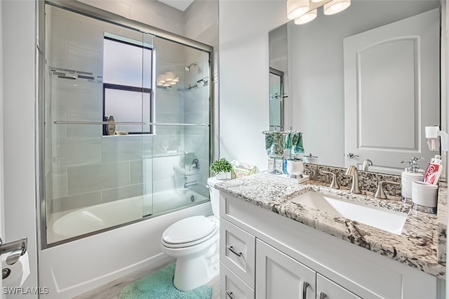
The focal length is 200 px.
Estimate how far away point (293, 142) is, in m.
1.354
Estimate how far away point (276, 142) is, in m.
1.436
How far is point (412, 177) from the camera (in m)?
0.893
